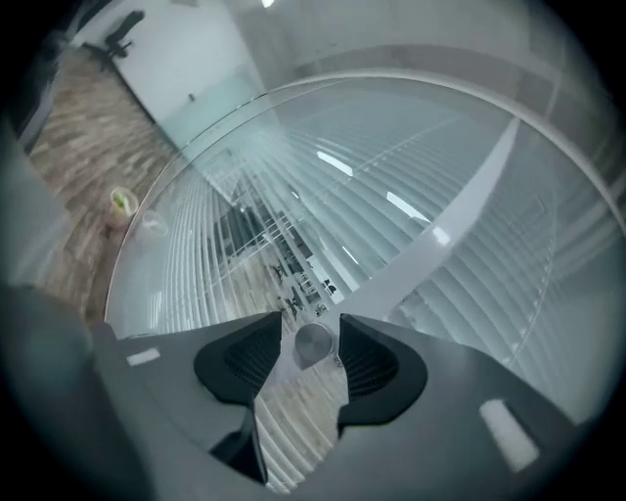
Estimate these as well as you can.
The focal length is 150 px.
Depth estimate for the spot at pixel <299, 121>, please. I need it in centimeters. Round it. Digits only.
40

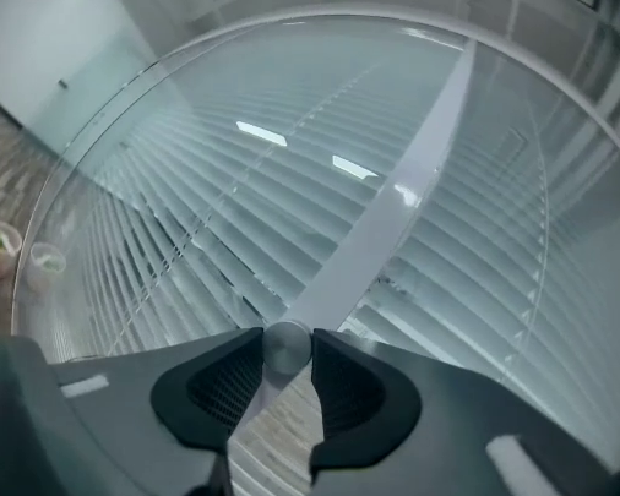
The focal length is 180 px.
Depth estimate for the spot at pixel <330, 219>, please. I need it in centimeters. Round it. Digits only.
16

